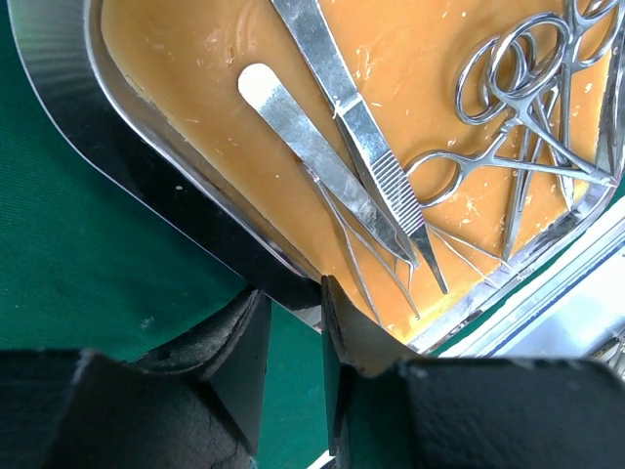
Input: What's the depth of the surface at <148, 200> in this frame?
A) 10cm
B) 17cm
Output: A
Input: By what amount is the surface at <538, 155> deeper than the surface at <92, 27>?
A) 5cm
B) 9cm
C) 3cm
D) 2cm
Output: B
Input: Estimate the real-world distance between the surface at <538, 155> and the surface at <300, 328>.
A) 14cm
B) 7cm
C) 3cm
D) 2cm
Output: A
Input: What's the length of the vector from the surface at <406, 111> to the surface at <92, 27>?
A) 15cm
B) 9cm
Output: B
